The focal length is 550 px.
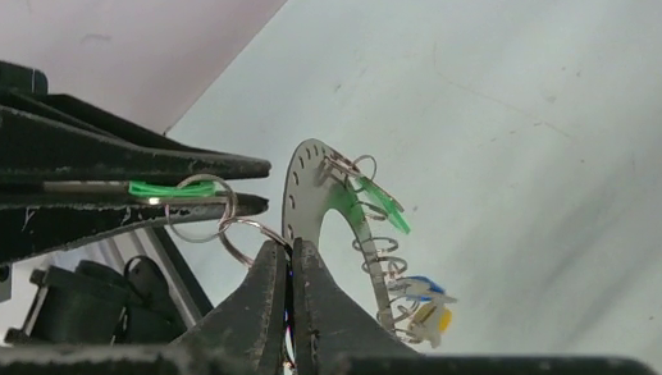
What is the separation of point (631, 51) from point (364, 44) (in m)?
0.245

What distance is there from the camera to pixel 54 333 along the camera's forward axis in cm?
40.1

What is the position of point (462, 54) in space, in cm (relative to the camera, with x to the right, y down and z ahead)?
(11.8, -12.0, 50.6)

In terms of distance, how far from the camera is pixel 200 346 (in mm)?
76

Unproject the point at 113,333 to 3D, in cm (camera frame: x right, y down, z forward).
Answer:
(-17.4, 11.6, 42.7)

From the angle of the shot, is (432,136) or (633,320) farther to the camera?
(432,136)

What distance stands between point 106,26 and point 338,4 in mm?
276

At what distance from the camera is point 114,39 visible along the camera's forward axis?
0.653 meters

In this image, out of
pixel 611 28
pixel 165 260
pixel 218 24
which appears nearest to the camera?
pixel 611 28

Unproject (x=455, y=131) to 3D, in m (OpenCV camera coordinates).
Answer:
(0.104, -0.048, 0.474)

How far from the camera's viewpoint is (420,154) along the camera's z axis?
0.481 metres

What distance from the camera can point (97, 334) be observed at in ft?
1.369

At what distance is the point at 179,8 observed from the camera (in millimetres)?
678

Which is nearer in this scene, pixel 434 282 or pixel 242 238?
pixel 434 282

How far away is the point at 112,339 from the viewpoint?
42.7 centimetres

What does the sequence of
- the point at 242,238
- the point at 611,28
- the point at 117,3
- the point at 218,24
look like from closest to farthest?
the point at 611,28 < the point at 242,238 < the point at 117,3 < the point at 218,24

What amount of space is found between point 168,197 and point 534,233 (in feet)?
1.058

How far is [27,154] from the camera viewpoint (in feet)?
0.409

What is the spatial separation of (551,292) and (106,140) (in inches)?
12.98

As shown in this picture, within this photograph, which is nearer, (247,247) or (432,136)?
(432,136)

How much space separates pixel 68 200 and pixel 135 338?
36.9 centimetres

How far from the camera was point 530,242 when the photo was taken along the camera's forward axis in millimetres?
401

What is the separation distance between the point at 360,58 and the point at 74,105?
42.3cm
